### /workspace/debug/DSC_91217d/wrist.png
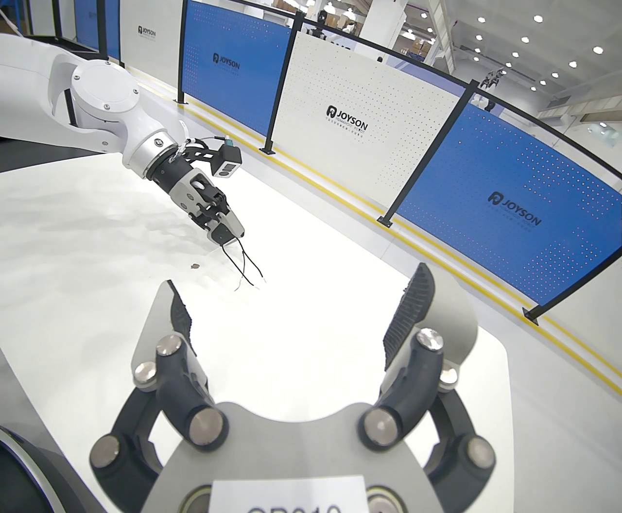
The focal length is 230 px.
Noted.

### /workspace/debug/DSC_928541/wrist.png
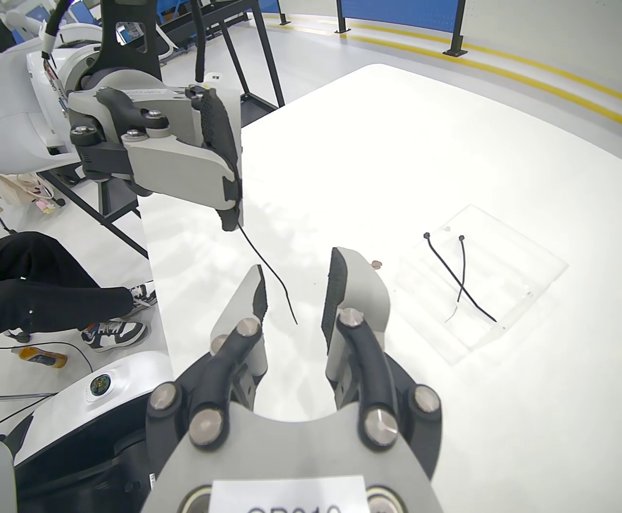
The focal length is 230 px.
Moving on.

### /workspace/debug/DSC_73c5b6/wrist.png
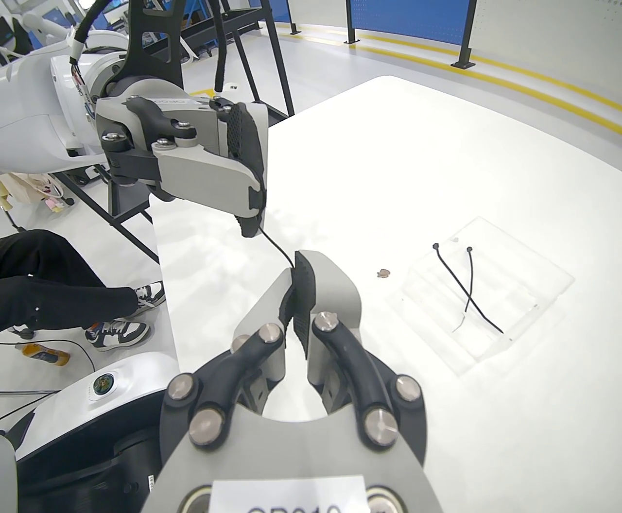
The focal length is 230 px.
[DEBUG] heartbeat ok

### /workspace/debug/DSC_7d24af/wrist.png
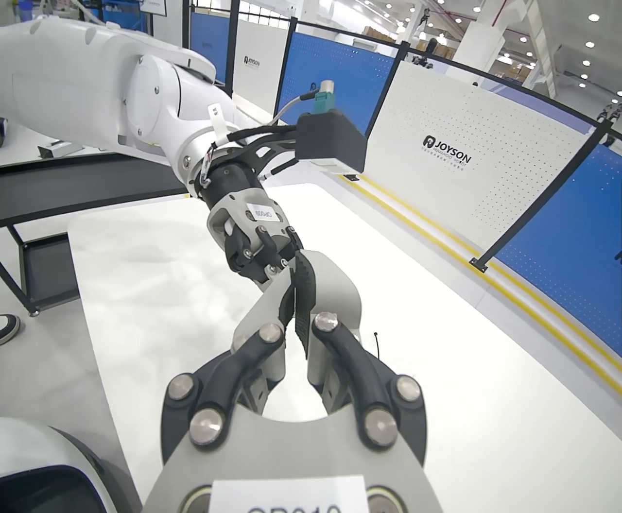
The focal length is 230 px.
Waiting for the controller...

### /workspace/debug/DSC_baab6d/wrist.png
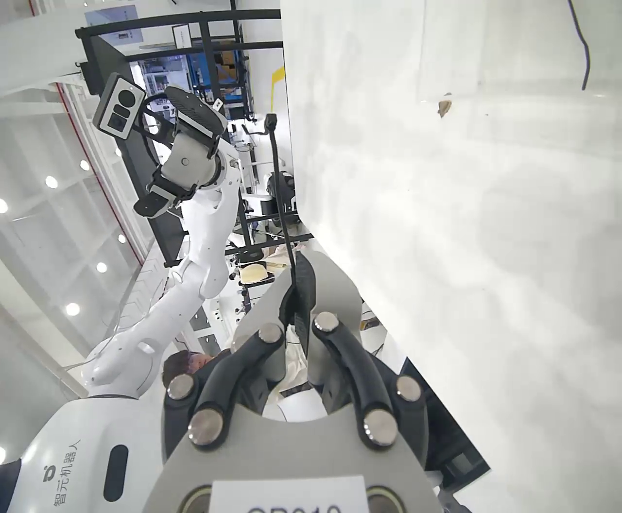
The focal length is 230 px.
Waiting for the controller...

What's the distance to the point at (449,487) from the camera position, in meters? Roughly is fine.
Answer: approx. 0.6 metres
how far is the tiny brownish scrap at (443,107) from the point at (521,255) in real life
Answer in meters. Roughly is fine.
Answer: approx. 0.1 metres
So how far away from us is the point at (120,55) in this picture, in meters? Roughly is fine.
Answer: approx. 0.8 metres
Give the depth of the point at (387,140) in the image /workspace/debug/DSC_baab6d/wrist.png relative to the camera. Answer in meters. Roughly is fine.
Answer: approx. 0.2 metres
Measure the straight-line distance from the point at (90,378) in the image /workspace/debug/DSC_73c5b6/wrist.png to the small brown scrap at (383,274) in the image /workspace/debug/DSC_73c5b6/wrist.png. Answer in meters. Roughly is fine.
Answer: approx. 0.7 metres
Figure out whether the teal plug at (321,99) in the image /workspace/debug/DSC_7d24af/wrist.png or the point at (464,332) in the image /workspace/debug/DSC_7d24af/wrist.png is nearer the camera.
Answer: the teal plug at (321,99) in the image /workspace/debug/DSC_7d24af/wrist.png
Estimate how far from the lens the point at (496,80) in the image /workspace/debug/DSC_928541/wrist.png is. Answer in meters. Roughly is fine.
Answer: approx. 1.3 metres
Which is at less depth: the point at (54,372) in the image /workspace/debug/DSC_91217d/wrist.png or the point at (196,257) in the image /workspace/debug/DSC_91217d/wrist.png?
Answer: the point at (54,372) in the image /workspace/debug/DSC_91217d/wrist.png
